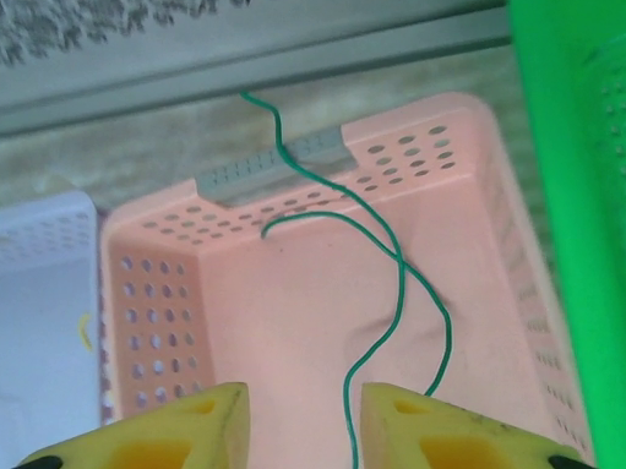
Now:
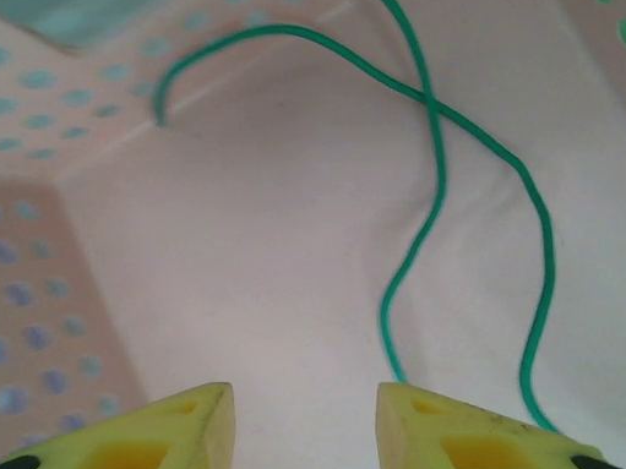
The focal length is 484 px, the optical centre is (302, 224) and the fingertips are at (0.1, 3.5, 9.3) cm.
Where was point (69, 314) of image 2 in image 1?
[189, 330]
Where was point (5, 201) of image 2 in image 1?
[173, 262]
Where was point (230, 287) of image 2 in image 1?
[275, 338]
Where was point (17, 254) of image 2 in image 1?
[173, 292]
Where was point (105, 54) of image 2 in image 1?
[245, 210]
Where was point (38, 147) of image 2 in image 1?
[197, 239]
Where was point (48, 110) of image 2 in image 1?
[209, 227]
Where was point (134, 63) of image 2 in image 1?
[256, 214]
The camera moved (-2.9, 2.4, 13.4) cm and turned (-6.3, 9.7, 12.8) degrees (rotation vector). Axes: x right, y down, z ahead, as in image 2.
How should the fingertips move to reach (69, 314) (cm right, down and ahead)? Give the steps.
Match in image 1: (189, 330)
Lens distortion: small
Without the rotation = (189, 330) rotated by (6.3, -9.7, -12.8) degrees = (124, 312)
Shift in x = 124 − 69 = 55 px
Pixels from centre = 124 − 302 = -178 px
Depth = (focal length × move right − pixels from centre × move ahead) / shift = (484 × (-2.9) − (-178) × 13.4) / 55 = (-1403.6 − (-2385.2)) / 55 = 981.6 / 55 = 17.8 cm
Right of the camera = (x − centre x) × depth / focal length = (69 − 302) × 17.8 / 484 = -8.6 cm
Down from the camera = (y − centre y) × depth / focal length = (314 − 224) × 17.8 / 484 = 3.3 cm
Offset = (right, down, depth) − fingertips = (-8.6, 3.3, 17.8) − (0.1, 3.5, 9.3) = (-8.7, -0.2, 8.5) cm
Between the fingers? no
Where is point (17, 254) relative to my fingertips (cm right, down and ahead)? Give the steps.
Match in image 1: (173, 292)
Lens distortion: small
Without the rotation = (173, 292) rotated by (6.3, -9.7, -12.8) degrees = (97, 279)
Shift in x = 97 − 17 = 80 px
Pixels from centre = 97 − 302 = -205 px
Depth = (focal length × move right − pixels from centre × move ahead) / shift = (484 × (-2.9) − (-205) × 13.4) / 80 = (-1403.6 − (-2747)) / 80 = 1343.4 / 80 = 16.8 cm
Right of the camera ≈ -10.0 cm
Down from the camera ≈ 1.0 cm
Offset = (right, down, depth) − fingertips = (-10.0, 1.0, 16.8) − (0.1, 3.5, 9.3) = (-10.1, -2.5, 7.5) cm
Between the fingers? no
